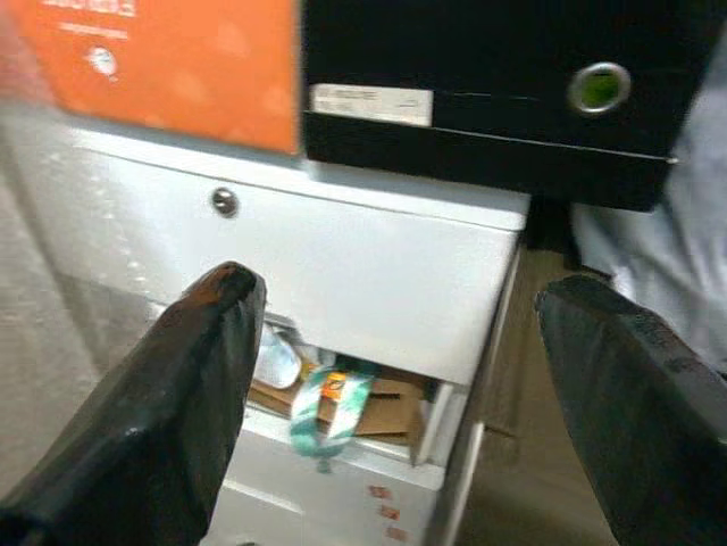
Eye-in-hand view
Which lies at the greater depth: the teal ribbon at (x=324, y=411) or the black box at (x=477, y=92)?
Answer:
the teal ribbon
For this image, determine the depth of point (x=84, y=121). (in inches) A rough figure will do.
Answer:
13 inches
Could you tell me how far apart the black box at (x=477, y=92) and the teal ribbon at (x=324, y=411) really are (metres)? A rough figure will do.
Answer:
0.31 metres
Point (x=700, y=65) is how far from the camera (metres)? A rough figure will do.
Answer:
0.22 metres
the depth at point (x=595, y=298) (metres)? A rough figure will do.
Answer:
0.08 metres
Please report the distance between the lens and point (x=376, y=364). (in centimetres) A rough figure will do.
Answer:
43 centimetres
